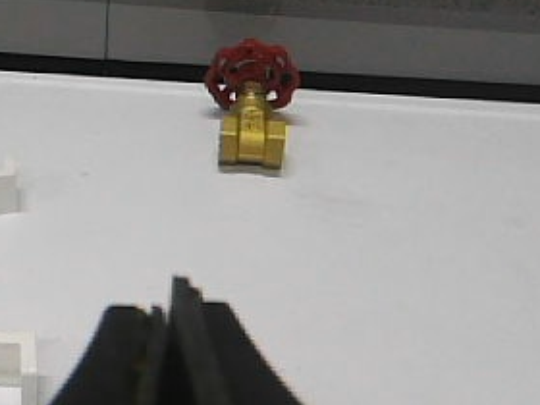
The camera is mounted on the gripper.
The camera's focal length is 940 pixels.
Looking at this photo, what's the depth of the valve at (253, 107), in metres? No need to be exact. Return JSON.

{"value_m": 0.50}

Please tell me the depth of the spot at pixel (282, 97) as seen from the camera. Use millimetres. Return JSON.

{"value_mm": 534}

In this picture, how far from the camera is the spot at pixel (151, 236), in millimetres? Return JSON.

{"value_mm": 436}

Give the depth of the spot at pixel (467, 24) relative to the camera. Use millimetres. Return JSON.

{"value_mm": 573}

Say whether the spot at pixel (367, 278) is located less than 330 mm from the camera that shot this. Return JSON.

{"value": false}

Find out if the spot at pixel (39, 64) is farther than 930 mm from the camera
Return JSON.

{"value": false}

